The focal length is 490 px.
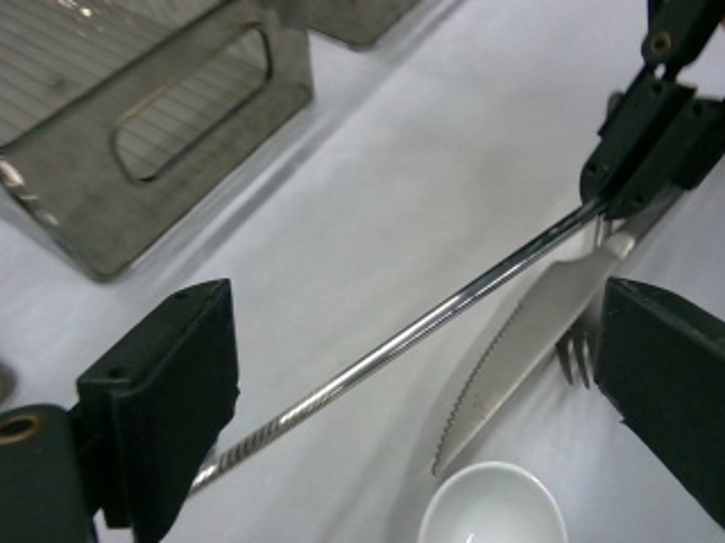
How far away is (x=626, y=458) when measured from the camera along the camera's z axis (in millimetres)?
167

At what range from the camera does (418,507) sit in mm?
161

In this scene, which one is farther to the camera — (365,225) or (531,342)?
(365,225)

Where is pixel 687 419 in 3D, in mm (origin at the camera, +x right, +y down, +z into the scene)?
(49, 22, 72)

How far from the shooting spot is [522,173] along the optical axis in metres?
0.240

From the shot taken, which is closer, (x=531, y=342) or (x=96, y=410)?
(x=96, y=410)

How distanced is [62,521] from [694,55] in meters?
0.169

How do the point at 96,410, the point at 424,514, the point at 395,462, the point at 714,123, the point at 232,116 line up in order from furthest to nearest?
the point at 232,116
the point at 395,462
the point at 424,514
the point at 714,123
the point at 96,410

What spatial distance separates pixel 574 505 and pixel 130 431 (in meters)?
0.150

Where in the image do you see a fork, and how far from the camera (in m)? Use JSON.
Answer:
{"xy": [578, 351], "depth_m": 0.186}

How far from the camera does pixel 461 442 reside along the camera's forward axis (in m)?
0.162

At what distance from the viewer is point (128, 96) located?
171 millimetres

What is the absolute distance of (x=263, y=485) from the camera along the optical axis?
16.7 centimetres

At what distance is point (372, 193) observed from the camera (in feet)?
0.772

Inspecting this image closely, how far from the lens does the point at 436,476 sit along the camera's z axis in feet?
0.546

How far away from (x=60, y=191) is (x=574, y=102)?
249 mm

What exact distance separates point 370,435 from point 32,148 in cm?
14.4

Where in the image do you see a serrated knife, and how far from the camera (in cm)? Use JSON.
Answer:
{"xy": [519, 351], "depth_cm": 17.7}

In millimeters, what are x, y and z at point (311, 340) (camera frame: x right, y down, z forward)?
(-20, 27, 195)

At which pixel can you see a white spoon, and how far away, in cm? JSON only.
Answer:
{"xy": [490, 507], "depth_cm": 14.7}

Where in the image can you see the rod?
(388, 345)
